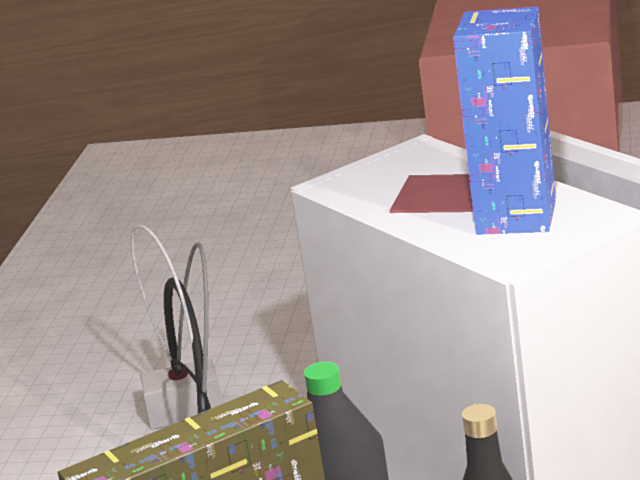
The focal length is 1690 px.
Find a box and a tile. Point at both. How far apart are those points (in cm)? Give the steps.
Box: at (506, 120), depth ≈ 154.6 cm
Tile: at (434, 194), depth ≈ 169.7 cm
Offset across the image ≈ 8.5 cm
Depth offset = 169.7 - 154.6 = 15.1 cm
Distance = √(offset across the image² + depth offset²) = √(8.5² + 15.1²) = 17.3 cm
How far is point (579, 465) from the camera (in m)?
1.61
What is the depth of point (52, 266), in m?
2.51
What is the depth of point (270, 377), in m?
2.11
